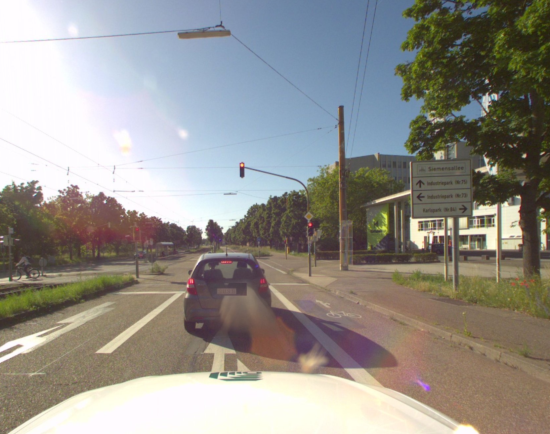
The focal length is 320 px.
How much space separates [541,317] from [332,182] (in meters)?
49.4

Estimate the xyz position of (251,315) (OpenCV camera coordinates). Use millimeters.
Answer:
(-438, 1787, 5695)

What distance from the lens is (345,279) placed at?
638 inches

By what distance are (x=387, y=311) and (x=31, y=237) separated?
4855cm

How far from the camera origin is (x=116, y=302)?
915cm

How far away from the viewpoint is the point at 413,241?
84.9m

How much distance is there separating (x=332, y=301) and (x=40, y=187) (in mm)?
47679

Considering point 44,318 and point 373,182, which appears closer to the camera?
point 44,318

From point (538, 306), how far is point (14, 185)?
5068 cm

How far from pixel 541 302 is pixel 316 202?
61.4 meters

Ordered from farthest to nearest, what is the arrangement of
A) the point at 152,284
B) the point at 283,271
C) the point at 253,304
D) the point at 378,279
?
the point at 283,271, the point at 378,279, the point at 152,284, the point at 253,304

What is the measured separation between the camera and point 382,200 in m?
49.1

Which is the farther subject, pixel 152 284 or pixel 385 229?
pixel 385 229

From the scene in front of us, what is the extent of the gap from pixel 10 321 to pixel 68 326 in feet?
5.25

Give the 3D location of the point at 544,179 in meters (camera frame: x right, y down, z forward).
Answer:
(9.00, -1.16, 12.44)

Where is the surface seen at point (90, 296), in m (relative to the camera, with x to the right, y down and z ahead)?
(-6.37, 2.68, 10.11)

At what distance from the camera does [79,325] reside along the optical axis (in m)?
6.07

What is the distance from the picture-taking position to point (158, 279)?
16.9 metres

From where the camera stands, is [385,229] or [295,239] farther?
[295,239]

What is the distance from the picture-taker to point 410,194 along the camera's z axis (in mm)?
10935

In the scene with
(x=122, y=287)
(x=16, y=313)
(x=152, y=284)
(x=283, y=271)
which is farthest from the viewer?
(x=283, y=271)

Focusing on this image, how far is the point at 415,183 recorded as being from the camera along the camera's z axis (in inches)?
432

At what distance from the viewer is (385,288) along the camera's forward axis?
12.4 metres
